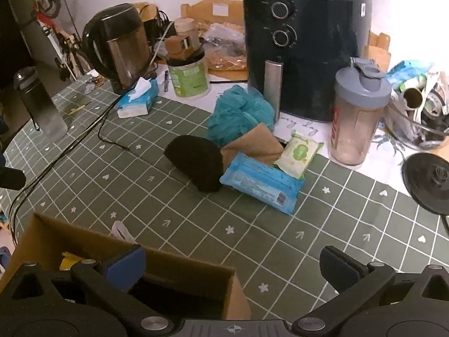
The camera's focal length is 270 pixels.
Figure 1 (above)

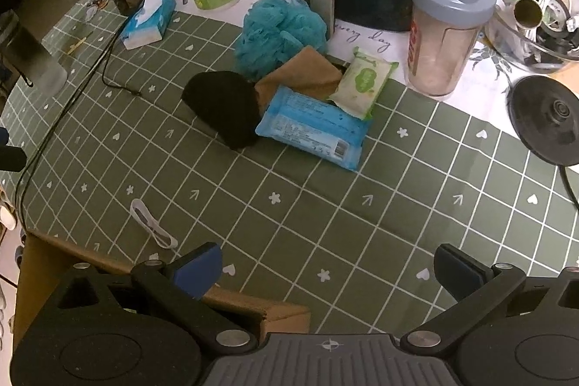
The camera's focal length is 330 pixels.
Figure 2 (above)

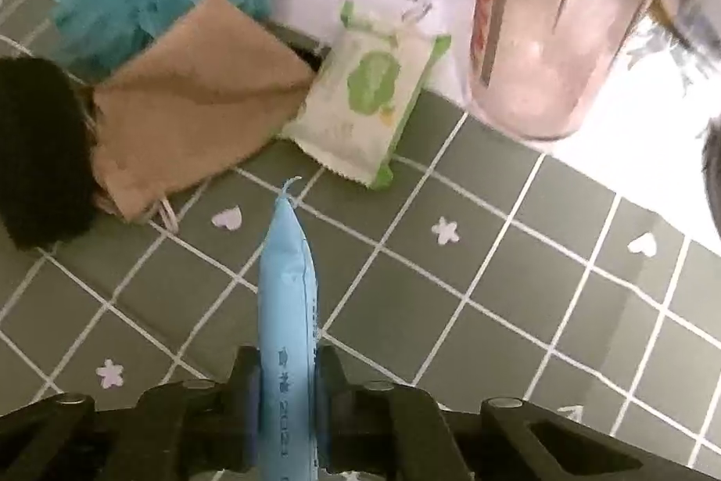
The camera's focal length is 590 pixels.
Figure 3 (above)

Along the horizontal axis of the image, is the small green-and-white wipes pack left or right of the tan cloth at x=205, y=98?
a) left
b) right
b
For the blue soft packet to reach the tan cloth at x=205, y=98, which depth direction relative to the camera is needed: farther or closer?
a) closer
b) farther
b
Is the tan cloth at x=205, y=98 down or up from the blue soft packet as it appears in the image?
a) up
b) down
a
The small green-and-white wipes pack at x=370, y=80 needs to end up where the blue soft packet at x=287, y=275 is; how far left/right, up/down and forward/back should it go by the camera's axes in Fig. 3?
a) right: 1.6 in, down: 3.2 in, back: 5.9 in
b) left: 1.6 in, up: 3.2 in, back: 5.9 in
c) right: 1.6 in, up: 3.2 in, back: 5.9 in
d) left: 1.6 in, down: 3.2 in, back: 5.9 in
d
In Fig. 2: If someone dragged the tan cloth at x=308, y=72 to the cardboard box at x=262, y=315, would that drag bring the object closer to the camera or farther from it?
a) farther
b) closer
b
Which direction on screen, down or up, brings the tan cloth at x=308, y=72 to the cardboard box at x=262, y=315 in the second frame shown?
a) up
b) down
b
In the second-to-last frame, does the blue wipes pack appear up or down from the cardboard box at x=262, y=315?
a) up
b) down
a
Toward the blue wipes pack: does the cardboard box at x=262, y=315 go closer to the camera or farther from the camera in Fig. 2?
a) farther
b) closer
a
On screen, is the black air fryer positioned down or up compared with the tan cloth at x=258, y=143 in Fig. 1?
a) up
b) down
a
